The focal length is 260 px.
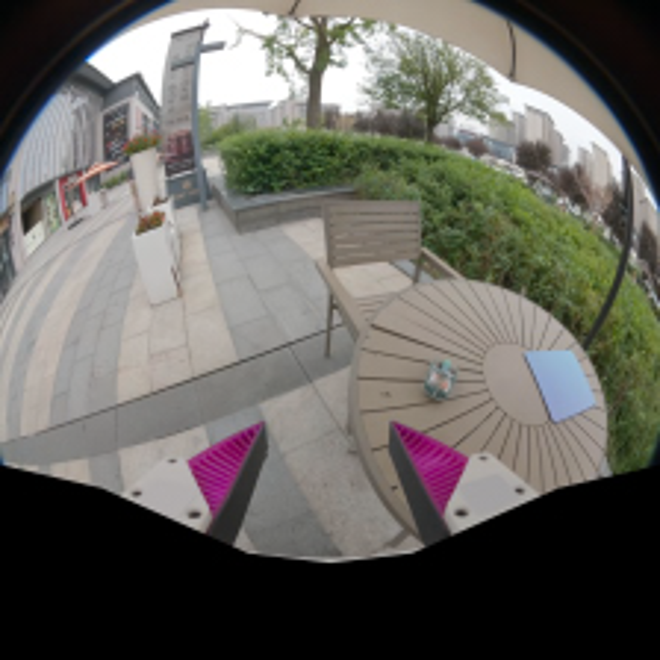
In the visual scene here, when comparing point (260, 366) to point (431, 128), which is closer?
point (260, 366)

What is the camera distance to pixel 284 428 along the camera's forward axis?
1.24m

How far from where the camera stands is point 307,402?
53.24 inches

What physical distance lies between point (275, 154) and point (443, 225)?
213.3 centimetres

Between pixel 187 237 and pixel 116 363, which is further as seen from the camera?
pixel 187 237

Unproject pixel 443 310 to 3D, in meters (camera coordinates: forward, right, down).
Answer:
(0.639, 0.300, -0.048)

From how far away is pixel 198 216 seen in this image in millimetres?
3405

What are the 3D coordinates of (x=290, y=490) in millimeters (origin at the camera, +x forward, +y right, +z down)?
(1014, -186, 748)

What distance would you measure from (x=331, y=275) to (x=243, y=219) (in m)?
2.24

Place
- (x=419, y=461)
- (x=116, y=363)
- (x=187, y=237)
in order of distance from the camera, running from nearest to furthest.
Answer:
(x=419, y=461), (x=116, y=363), (x=187, y=237)

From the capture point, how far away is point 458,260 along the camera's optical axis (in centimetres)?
206.4

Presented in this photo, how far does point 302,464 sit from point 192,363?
2.945 ft

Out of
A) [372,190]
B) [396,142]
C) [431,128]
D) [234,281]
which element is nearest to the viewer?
[234,281]

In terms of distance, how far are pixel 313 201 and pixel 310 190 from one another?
0.25 meters

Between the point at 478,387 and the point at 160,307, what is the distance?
2185 millimetres

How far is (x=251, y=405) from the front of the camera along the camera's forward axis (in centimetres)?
128.7

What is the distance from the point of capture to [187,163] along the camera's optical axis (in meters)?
3.28

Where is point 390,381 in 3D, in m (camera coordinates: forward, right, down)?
(0.477, 0.115, 0.100)

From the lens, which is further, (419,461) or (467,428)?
(467,428)

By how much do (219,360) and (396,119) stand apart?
607.4 cm

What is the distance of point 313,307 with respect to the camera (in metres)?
1.87

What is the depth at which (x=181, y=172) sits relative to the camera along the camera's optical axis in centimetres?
335.6

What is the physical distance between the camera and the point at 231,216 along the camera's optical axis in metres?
2.83
